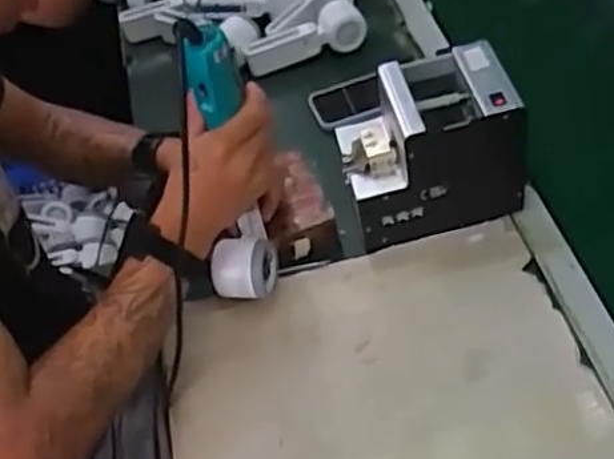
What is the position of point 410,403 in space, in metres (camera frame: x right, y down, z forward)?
(0.098, 0.165, 0.707)

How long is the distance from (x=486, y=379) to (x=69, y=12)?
96.7cm

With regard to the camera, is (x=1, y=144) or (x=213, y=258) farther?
(x=1, y=144)

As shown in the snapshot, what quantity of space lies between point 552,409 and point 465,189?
25.6 centimetres

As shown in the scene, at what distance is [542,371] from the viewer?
687mm

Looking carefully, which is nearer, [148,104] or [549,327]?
[549,327]

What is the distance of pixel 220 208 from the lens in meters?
0.704

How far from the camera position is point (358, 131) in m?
0.844

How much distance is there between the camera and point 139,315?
0.692 meters

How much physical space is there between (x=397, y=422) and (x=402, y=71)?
1.220 feet

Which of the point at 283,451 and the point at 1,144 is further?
the point at 1,144

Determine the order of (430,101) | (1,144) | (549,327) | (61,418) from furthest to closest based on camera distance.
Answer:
(1,144)
(430,101)
(549,327)
(61,418)

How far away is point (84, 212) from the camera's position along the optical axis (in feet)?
4.627

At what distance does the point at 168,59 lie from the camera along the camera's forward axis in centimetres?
114.3

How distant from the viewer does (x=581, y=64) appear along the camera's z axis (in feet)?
3.636

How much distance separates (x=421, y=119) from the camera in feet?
2.558

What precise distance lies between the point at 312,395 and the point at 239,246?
16.5 cm

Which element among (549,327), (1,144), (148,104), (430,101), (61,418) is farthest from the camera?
(148,104)

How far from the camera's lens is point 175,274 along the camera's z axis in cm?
72.0

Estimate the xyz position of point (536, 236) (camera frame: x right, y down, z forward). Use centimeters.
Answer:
(24.5, 0.8, 81.1)

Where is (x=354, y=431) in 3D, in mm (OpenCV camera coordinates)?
(45, 191, 705)

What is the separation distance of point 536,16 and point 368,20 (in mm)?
240

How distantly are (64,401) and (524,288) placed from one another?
445 mm
